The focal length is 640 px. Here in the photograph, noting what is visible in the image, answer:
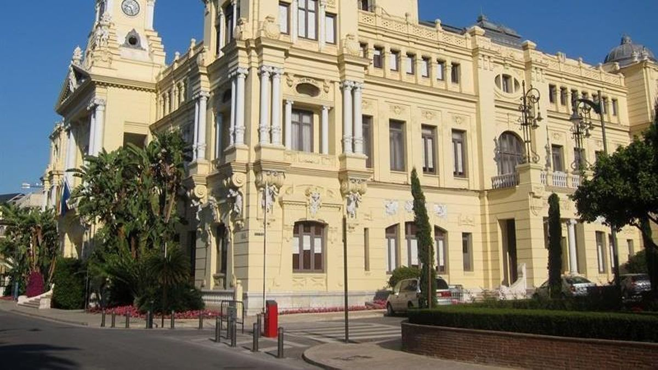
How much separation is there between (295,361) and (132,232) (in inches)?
879

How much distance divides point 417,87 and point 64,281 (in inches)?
1016

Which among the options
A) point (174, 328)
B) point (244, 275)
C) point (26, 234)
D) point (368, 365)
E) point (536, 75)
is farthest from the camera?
point (26, 234)

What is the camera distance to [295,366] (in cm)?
1534

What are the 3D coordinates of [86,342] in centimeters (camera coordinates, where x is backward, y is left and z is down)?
(-1942, 736, 479)

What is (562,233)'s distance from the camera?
128 feet

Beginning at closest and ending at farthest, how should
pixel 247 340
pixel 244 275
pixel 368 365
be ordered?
pixel 368 365, pixel 247 340, pixel 244 275

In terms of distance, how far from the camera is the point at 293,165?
32.8 metres

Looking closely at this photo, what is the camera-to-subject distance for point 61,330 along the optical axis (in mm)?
24547

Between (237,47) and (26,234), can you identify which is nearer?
(237,47)

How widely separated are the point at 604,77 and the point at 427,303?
3478 centimetres

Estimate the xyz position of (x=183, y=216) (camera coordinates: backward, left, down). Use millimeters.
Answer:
(-40688, 9254, 1987)

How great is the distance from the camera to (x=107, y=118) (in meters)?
46.0

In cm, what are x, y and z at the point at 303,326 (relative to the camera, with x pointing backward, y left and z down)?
(-2620, 104, 581)

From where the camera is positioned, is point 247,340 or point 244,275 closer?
point 247,340

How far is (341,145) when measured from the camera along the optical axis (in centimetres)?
3478

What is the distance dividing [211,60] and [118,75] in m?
12.7

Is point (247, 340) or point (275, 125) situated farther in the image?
point (275, 125)

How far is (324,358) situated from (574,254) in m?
26.5

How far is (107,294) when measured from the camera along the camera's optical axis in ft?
123

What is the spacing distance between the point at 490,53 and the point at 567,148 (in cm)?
937

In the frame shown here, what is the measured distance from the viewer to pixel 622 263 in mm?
41812

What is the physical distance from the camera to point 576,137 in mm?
37406
